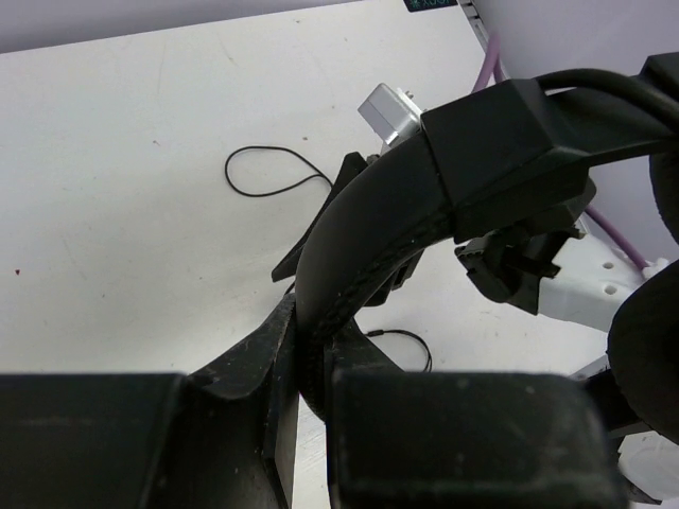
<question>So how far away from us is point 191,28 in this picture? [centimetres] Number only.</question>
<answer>60.8</answer>
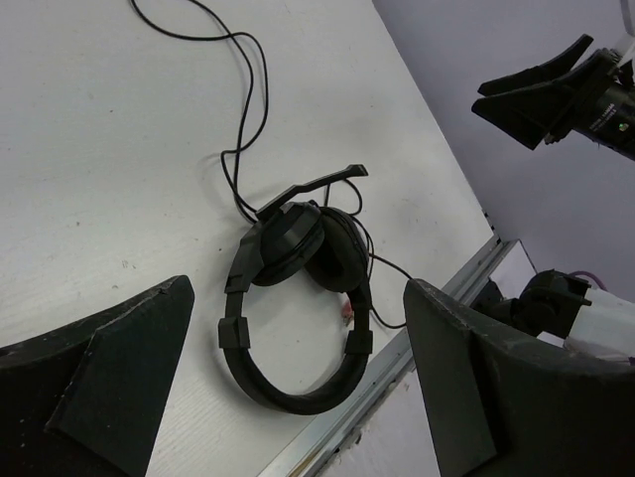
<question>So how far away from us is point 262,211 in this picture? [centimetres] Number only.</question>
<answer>35.4</answer>
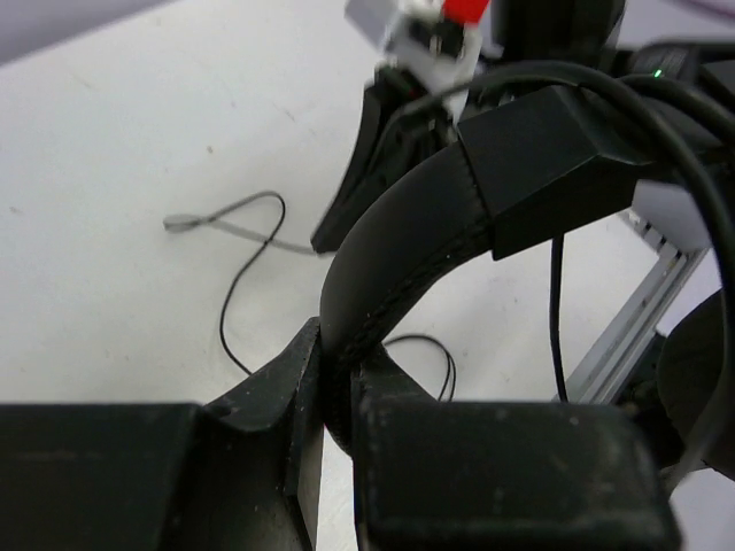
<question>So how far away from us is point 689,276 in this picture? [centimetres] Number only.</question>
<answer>62.6</answer>
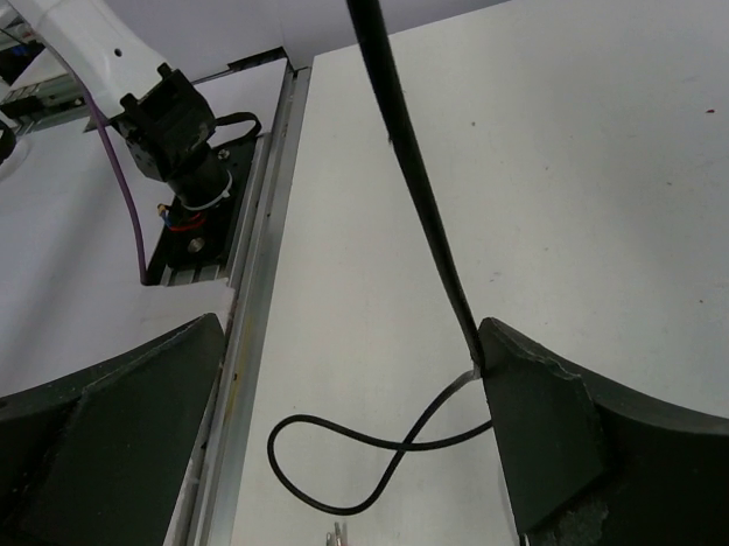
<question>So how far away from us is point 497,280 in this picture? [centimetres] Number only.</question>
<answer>36.6</answer>
